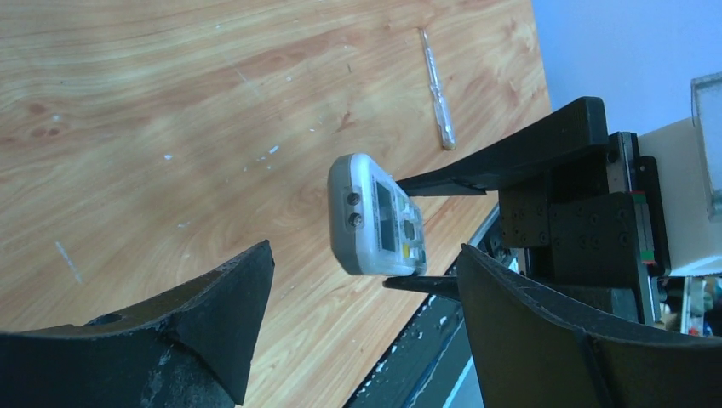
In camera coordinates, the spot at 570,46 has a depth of 25.6in.
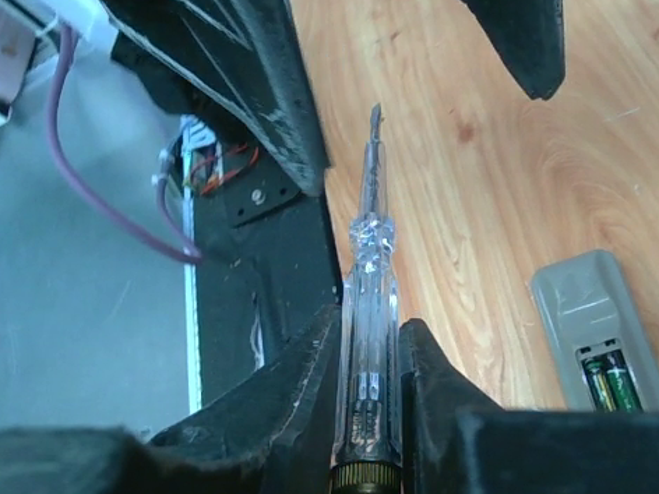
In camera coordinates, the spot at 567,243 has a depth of 13.6in.
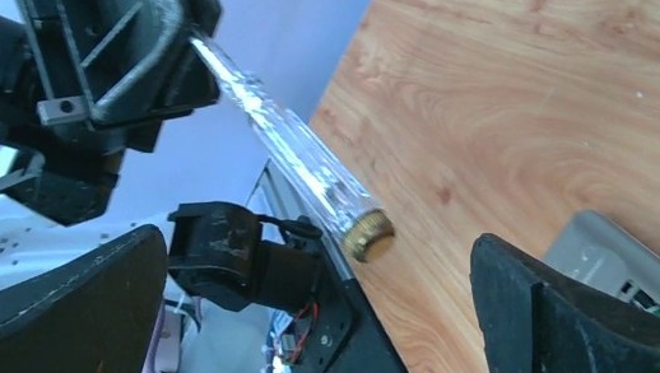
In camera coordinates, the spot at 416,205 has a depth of 18.0in.
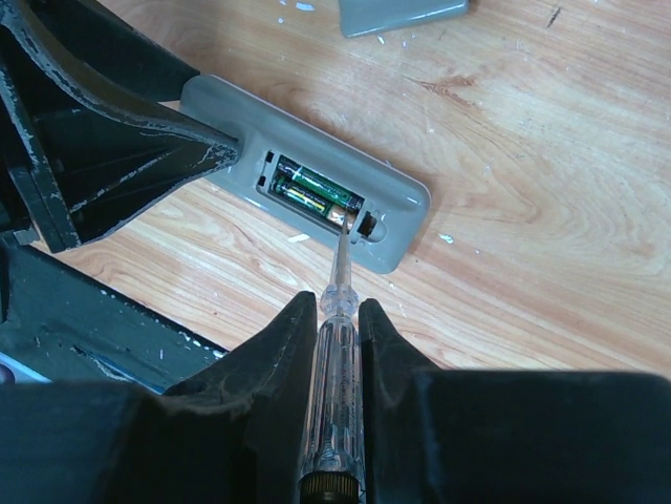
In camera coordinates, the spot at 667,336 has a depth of 7.9in.
